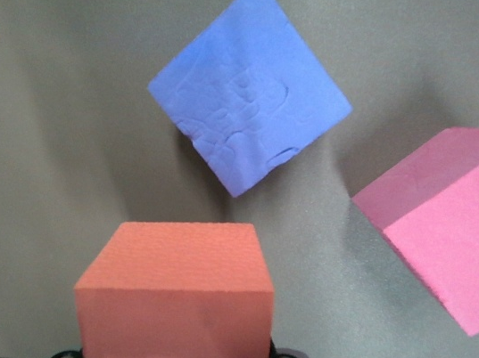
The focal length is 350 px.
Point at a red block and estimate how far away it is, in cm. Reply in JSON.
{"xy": [177, 321], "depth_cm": 10.1}
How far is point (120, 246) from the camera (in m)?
0.128
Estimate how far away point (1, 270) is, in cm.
25.5
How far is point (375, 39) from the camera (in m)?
0.173
